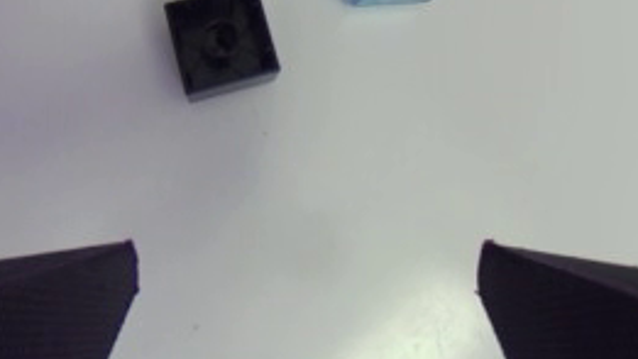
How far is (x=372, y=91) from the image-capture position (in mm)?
206

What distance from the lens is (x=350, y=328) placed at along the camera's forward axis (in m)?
0.20

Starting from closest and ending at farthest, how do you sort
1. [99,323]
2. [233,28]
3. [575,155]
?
[99,323]
[233,28]
[575,155]

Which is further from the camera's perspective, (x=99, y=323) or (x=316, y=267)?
(x=316, y=267)

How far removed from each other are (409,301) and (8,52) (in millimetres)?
179

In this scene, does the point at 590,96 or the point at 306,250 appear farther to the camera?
the point at 590,96

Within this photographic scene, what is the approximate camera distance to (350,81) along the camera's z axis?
0.671 feet

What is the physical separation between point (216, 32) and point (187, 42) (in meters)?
0.01

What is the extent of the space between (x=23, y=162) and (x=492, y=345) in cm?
19.5

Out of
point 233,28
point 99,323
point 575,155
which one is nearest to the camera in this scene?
point 99,323

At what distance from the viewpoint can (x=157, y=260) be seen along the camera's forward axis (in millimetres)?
191

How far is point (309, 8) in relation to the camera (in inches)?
7.95

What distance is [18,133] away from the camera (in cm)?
18.2

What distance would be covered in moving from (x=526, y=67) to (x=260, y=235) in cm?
12.9

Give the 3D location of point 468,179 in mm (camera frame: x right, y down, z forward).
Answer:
(58, 1, 213)

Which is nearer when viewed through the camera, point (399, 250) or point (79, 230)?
point (79, 230)

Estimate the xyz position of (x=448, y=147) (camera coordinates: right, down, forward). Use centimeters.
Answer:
(5.0, -1.2, 21.2)

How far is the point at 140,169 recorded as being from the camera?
0.625 feet

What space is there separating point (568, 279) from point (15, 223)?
0.18 meters

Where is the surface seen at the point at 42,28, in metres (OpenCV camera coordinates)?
(-0.103, -0.054, 0.184)

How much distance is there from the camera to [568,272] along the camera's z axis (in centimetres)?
7.6

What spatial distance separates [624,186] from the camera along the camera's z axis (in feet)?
0.75

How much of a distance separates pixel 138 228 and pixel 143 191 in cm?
1.3
